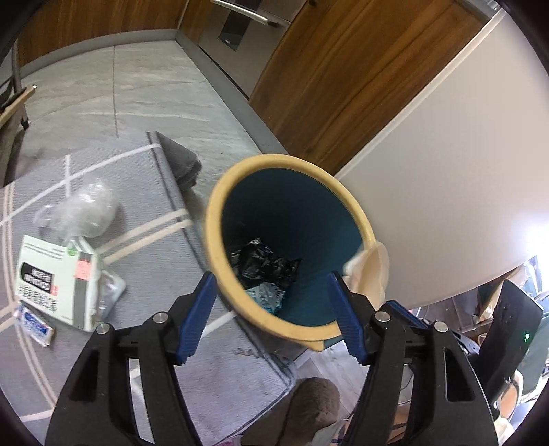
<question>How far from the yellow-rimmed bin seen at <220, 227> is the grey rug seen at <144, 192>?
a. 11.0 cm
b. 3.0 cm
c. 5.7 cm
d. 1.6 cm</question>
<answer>a</answer>
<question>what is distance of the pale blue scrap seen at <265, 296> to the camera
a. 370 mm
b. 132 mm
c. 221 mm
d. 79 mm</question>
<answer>a</answer>
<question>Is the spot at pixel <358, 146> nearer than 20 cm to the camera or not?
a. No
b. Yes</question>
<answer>a</answer>
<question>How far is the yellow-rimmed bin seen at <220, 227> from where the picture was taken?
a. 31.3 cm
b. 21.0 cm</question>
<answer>b</answer>
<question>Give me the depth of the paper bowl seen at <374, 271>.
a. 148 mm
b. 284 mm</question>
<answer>b</answer>
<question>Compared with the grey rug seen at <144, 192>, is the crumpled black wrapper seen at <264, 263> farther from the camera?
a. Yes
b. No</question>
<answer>a</answer>
